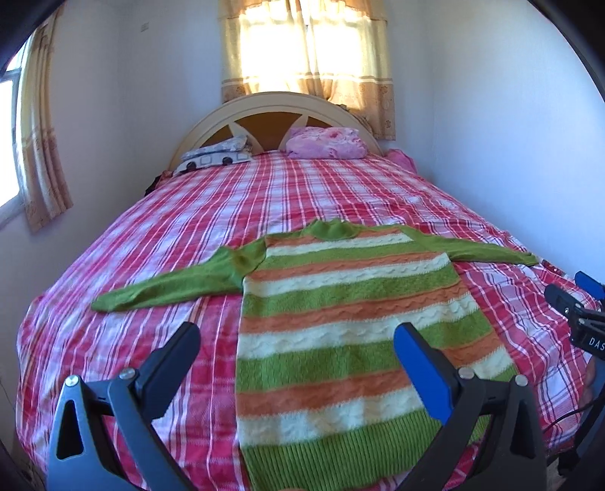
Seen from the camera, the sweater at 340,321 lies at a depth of 31.3 cm.
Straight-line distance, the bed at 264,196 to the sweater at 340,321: 62.4 cm.
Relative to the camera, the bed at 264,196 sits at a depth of 82.3 cm.
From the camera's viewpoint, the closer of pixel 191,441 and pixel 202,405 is pixel 191,441.
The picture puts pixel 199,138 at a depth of 162.3 cm.
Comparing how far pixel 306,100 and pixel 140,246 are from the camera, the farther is pixel 306,100.
